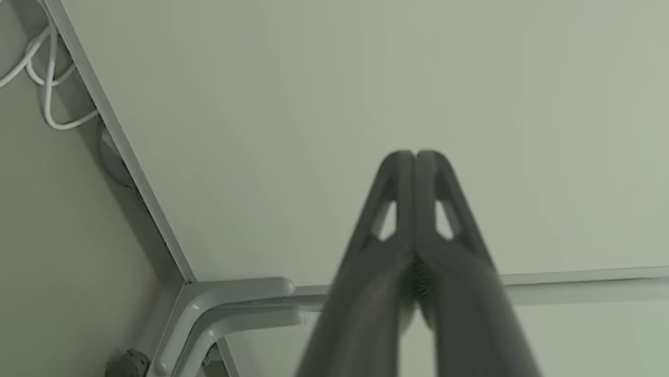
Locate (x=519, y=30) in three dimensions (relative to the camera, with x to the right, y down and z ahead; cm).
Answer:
(22.3, -19.0, 62.1)

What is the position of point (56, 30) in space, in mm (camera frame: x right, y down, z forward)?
(-371, -215, 781)

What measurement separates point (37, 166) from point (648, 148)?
81.4cm

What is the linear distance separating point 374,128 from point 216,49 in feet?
0.739

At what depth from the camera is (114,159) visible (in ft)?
2.990

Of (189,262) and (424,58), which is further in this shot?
(189,262)

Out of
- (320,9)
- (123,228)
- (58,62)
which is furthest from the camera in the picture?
(123,228)

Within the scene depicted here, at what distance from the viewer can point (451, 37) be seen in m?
0.642

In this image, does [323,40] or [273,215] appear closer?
[323,40]

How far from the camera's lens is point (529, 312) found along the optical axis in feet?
2.920

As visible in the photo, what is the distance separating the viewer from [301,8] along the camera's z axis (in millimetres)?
651

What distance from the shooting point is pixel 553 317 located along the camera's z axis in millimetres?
905

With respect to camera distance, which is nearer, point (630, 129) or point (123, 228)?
point (630, 129)

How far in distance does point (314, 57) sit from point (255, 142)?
165 mm

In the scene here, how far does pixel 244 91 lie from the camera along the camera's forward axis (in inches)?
29.14

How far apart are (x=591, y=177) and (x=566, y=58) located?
19.8 centimetres

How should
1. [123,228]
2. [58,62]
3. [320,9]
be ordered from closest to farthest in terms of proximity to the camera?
[320,9] < [58,62] < [123,228]

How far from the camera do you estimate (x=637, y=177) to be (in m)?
0.727

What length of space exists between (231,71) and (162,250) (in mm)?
448

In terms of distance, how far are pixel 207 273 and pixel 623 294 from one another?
694 mm

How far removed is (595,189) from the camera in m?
0.752

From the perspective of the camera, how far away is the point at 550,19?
60.5cm

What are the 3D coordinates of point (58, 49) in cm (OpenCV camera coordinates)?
(-37.7, -19.4, 80.4)
